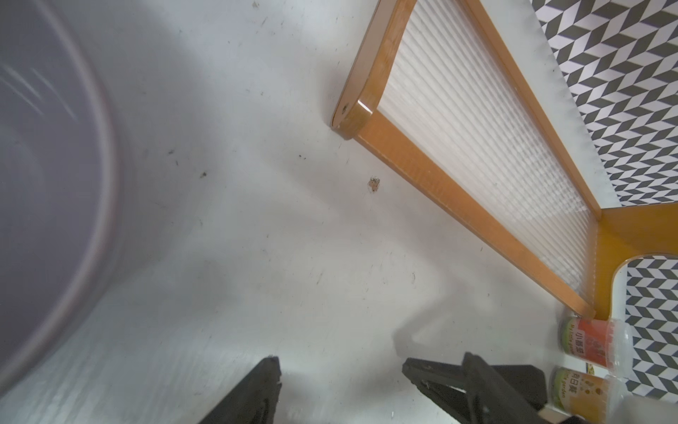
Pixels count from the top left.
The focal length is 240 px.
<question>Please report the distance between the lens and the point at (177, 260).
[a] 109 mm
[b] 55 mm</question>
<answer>a</answer>
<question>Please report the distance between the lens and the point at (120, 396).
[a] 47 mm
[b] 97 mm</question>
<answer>b</answer>
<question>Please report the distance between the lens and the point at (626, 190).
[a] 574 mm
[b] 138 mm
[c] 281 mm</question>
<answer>a</answer>
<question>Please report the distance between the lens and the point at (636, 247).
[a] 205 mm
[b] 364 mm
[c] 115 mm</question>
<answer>b</answer>
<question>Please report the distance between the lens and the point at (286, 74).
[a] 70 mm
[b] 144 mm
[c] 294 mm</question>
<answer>b</answer>
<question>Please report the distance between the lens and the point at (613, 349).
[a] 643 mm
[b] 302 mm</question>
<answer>b</answer>
